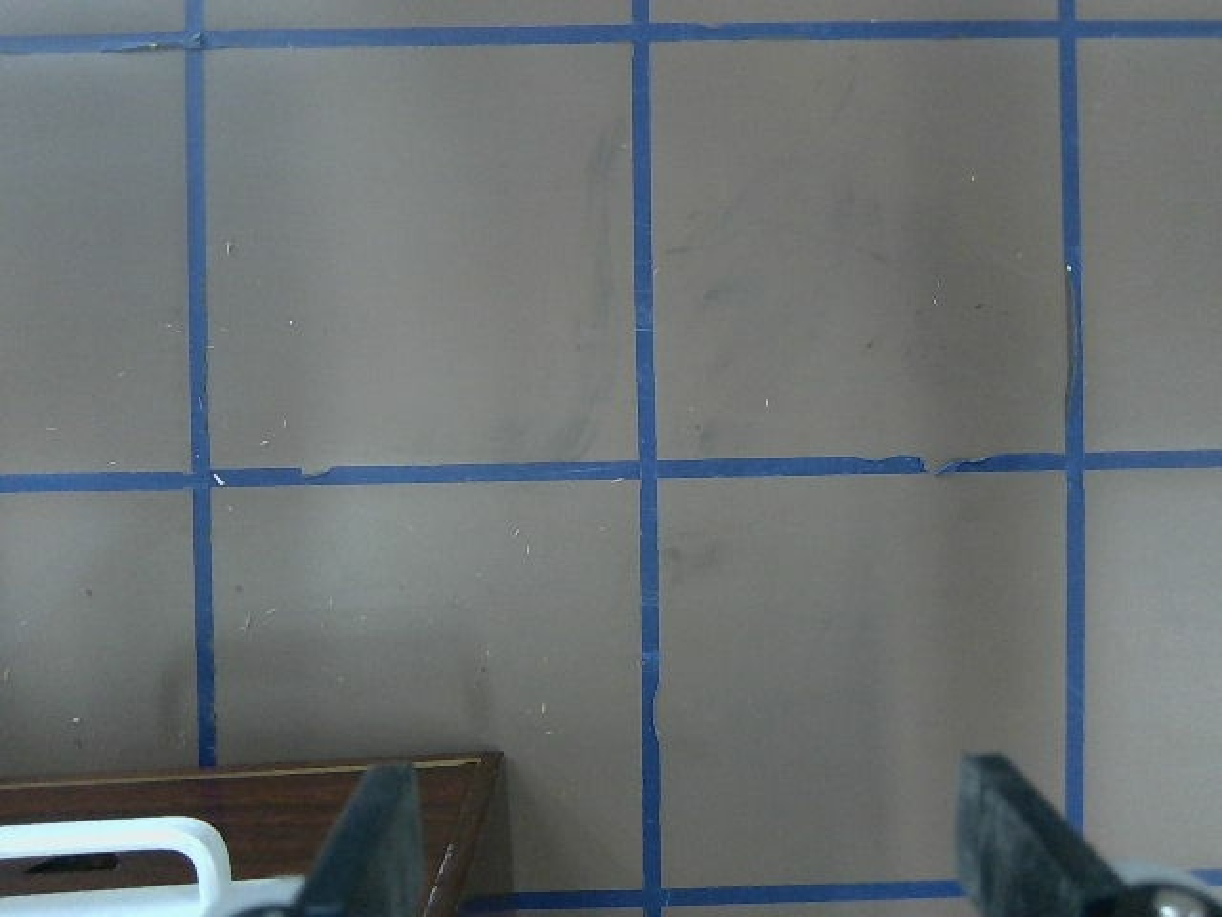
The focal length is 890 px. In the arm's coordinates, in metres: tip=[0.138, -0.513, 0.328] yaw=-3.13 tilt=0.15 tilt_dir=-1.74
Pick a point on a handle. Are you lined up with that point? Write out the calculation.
Handle: at (184, 835)
Where the gripper would land: (627, 593)
Error right in the image ≈ -0.184 m
Error up in the image ≈ -0.081 m
Image right, in the arm's axes = (cos(yaw), sin(yaw)) = (cos(-3.13), sin(-3.13)) = (-1.000, -0.012)
Image up, in the arm's axes = (-sin(yaw), cos(yaw)) = (0.012, -1.000)
Move = error right × image right + error up × image up = -0.184 × (-1.000, -0.012) + (-0.081) × (0.012, -1.000) = (0.183, 0.083) m
Target = tip + move = (0.138, -0.513) + (0.183, 0.083) = (0.321, -0.430) m
Length of the move = √(0.183² + 0.083²) = 0.201 m
Lined up (within 0.02 m)? 0.201 ≥ 0.02, so no
